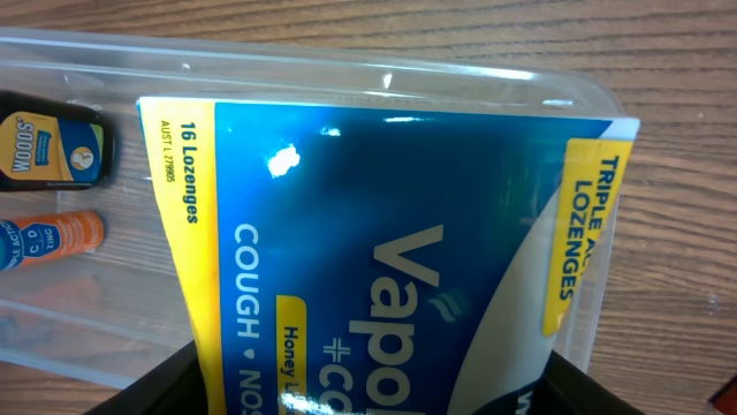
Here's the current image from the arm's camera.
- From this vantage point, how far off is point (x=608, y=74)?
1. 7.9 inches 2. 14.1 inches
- 1
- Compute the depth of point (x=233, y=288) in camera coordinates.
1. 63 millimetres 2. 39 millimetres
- 1
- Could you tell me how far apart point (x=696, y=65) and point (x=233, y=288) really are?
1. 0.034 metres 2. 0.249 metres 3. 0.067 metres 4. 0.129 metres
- 2
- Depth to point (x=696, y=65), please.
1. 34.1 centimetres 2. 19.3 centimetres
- 2
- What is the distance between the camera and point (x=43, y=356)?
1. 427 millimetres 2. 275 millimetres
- 2
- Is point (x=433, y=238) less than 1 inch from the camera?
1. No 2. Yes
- 1
